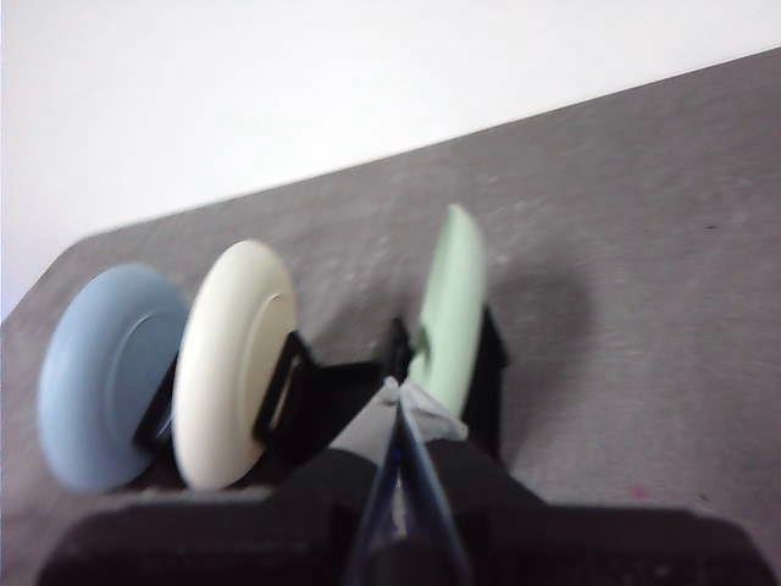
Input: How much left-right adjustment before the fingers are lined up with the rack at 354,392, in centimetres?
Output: Left: 4.2 cm
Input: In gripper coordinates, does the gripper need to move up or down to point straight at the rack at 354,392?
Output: Down
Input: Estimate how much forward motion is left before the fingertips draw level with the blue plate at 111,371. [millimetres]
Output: 275 mm
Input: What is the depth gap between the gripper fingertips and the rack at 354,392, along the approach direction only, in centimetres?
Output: 32.6 cm
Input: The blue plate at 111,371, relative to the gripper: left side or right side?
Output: Left
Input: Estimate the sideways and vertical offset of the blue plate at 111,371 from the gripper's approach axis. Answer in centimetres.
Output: Left: 23.1 cm and down: 14.8 cm
